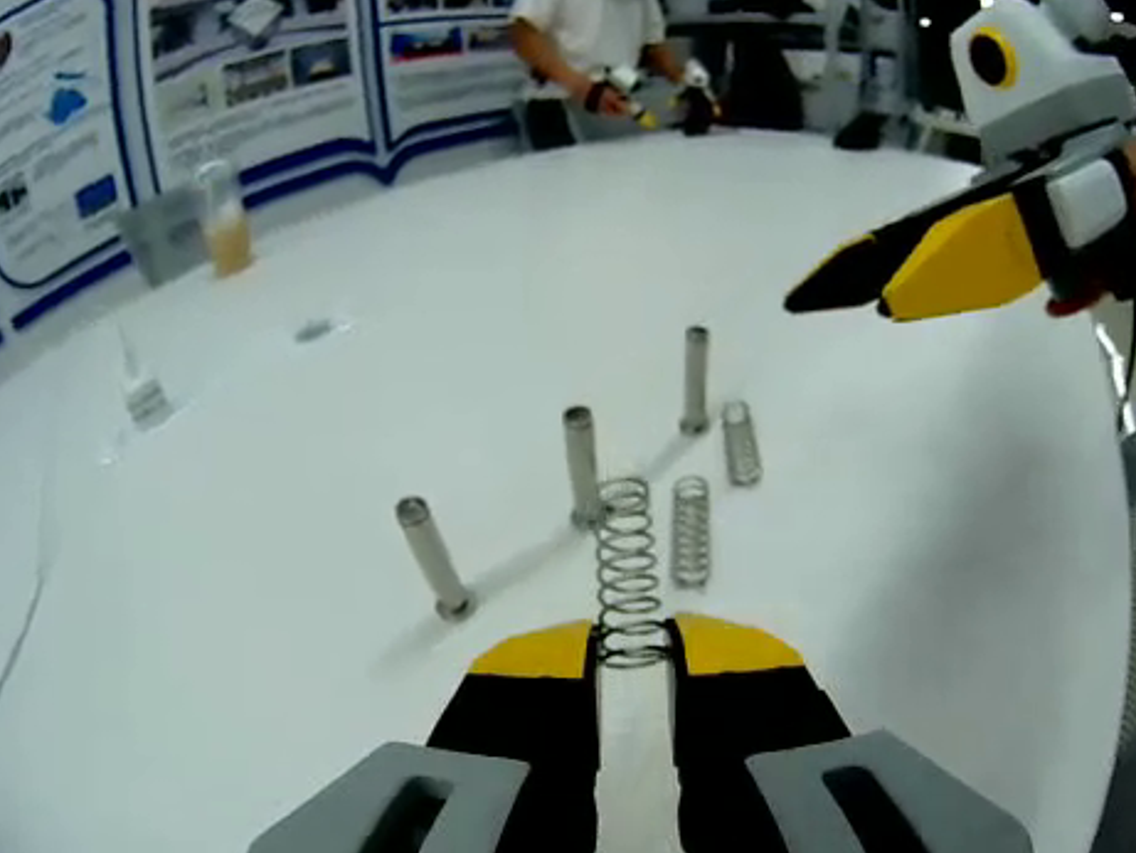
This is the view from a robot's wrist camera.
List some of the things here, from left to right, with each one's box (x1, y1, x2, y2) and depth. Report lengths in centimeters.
- clear plastic bottle: [197, 160, 254, 279], 58.4 cm
- metal rod: [397, 496, 476, 621], 16.0 cm
- metal rod: [564, 407, 601, 530], 20.0 cm
- metal rod: [680, 325, 710, 436], 27.3 cm

